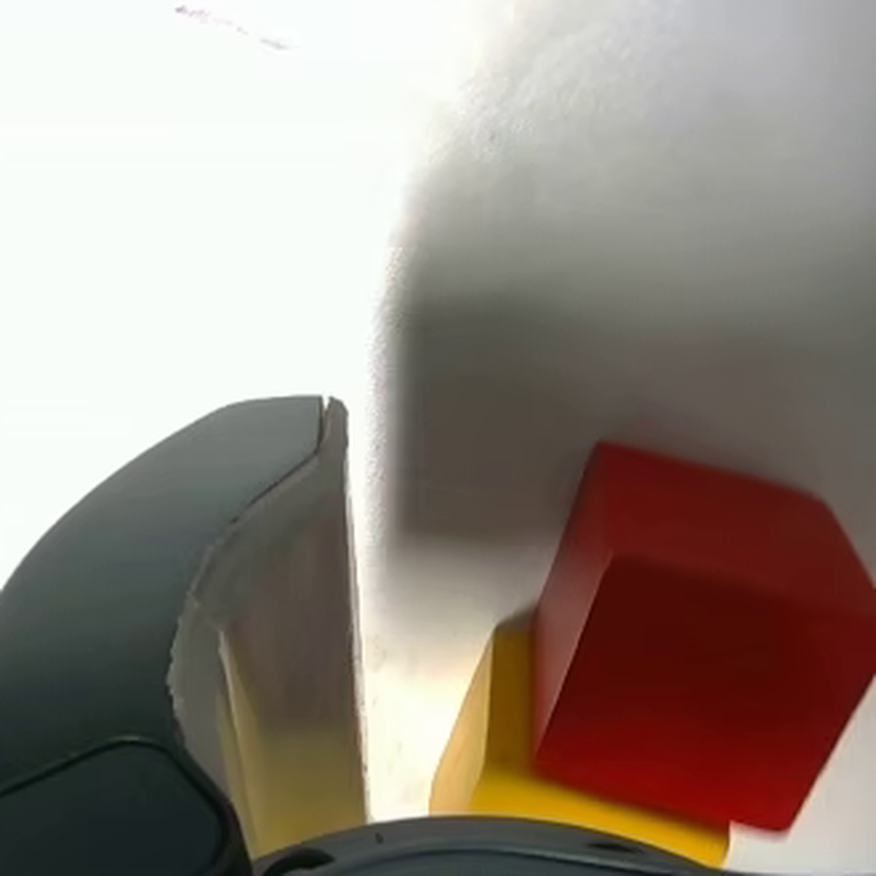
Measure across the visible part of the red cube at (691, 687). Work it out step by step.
Actual size ~ 5.7 cm
Edge pixels: (650, 812), (761, 479)
Size in the image = sqrt((761 - 650)**2 + (812 - 479)**2) = 351 px
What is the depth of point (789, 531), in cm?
15.8
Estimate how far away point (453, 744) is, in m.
0.20
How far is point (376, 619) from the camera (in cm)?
19.9
